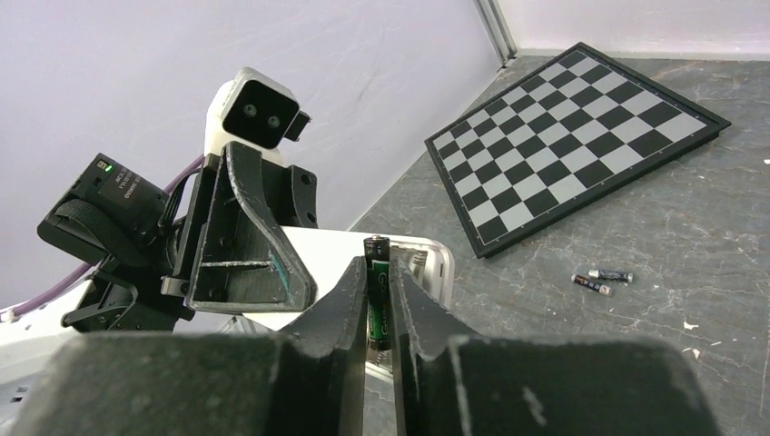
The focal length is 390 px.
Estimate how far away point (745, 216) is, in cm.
38.2
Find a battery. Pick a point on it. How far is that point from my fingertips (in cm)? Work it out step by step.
Where the fingertips would meet: pixel (378, 263), depth ≈ 15.0 cm
Battery: pixel (378, 242), depth ≈ 14.4 cm
Forward = object depth - fingertip depth = 14.4 - 15.0 = -0.6 cm
Right of the fingertips ≈ 0.0 cm
Down from the fingertips ≈ -0.8 cm
Total distance = √(forward² + right² + down²) = √((-0.6)² + 0.0² + (-0.8)²) = 1.0 cm
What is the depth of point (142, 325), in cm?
30.0
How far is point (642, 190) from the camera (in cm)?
46.0
